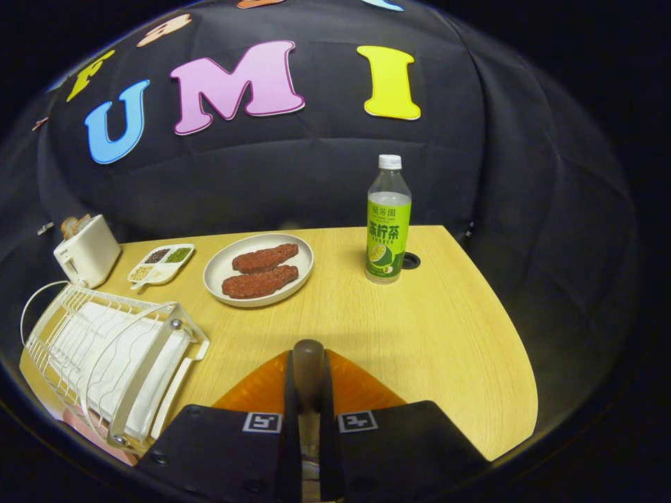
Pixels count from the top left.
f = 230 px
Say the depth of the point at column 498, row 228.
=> 59.4 centimetres
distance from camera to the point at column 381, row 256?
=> 32.6 centimetres
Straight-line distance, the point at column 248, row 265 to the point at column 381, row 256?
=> 23.3 centimetres
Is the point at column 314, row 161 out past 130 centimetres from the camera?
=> No
